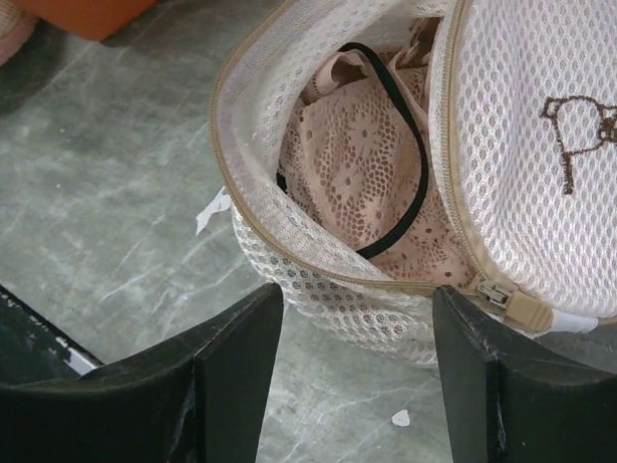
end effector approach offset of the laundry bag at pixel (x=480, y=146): 1.6 in
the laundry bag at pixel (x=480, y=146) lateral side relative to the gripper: right
